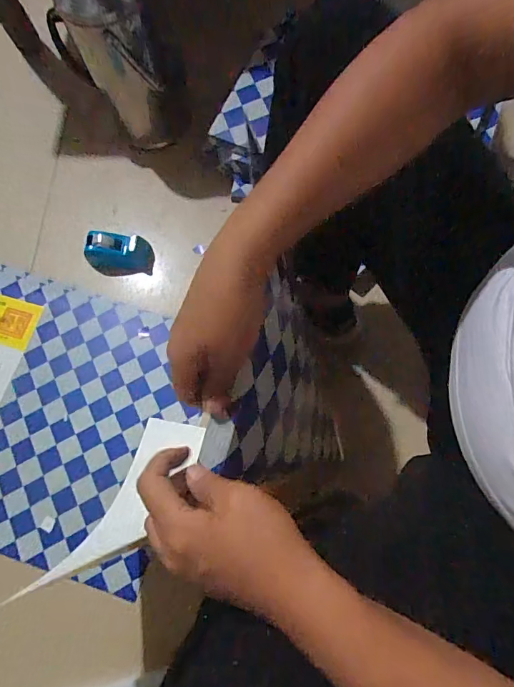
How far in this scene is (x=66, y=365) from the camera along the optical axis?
0.810 meters

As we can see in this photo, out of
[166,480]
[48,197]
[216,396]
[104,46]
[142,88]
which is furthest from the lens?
[48,197]

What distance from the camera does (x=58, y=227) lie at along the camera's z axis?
95.5 centimetres

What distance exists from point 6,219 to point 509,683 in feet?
3.538

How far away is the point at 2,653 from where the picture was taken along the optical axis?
696mm

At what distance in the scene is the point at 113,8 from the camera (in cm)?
63.9

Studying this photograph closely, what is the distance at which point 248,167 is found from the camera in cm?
78.9

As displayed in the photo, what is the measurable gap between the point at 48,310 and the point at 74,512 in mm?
370

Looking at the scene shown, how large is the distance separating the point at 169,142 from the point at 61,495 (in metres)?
0.739

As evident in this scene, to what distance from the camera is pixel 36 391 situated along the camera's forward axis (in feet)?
2.619

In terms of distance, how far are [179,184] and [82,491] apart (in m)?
0.707

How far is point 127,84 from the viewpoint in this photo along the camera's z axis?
2.639 feet

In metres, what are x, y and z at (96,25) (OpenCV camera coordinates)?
(-0.252, -0.497, 0.668)

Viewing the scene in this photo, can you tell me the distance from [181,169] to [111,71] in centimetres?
26.7

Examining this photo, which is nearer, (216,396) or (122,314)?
(216,396)

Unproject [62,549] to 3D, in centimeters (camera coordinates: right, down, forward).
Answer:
(-31.4, 33.0, 72.5)

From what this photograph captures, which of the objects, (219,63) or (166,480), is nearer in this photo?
(166,480)

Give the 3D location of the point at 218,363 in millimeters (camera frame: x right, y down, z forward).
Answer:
(-29, 15, 331)

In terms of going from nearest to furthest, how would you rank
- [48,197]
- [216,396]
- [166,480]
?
[166,480] < [216,396] < [48,197]

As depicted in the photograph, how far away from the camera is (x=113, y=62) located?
2.459 feet

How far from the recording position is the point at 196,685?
67.5 centimetres

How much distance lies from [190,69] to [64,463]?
0.733 m
